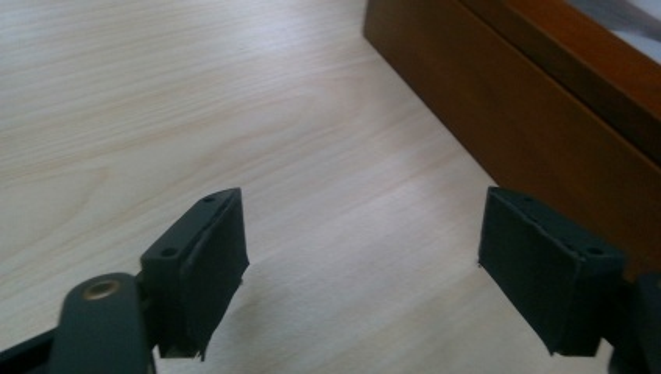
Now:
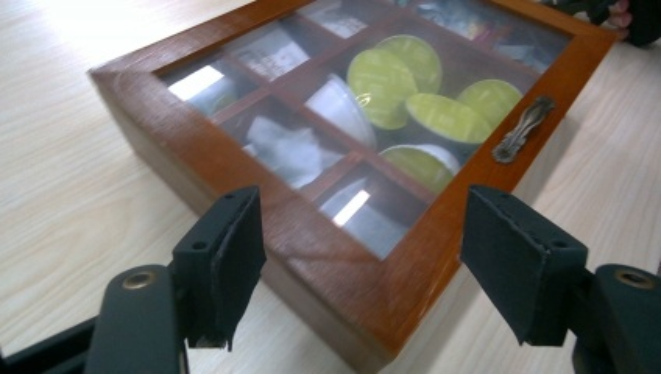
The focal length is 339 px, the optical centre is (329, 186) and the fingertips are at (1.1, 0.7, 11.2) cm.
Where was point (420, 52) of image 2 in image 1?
out of view
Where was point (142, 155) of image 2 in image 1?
[375, 39]
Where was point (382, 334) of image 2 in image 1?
out of view
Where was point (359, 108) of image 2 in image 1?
out of view
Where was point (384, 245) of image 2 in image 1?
out of view
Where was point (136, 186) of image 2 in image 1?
[366, 68]
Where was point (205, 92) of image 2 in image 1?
out of view
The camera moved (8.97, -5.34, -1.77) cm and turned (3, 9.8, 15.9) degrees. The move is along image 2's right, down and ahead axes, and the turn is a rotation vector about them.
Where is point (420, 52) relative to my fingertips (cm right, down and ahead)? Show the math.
In image 1: out of view, so can't triangulate
Estimated depth ≈ 22.4 cm
Right of the camera = (x − centre x) × depth / focal length = (420 − 329) × 22.4 / 339 = 6.0 cm
Down from the camera = (y − centre y) × depth / focal length = (52 − 186) × 22.4 / 339 = -8.9 cm
From the fingertips = (right, down, depth) − fingertips = (6.0, -8.9, 22.4) − (1.1, 0.7, 11.2) = (4.9, -9.6, 11.2) cm
If I closed now, would that point be between the fingertips? no
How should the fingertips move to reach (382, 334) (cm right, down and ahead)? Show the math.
In image 1: out of view, so can't triangulate
Estimated depth ≈ 11.2 cm
Right of the camera = (x − centre x) × depth / focal length = (382 − 329) × 11.2 / 339 = 1.8 cm
Down from the camera = (y − centre y) × depth / focal length = (334 − 186) × 11.2 / 339 = 4.9 cm
From the fingertips = (right, down, depth) − fingertips = (1.8, 4.9, 11.2) − (1.1, 0.7, 11.2) = (0.7, 4.2, 0.0) cm
If I closed now, would that point be between the fingertips? no
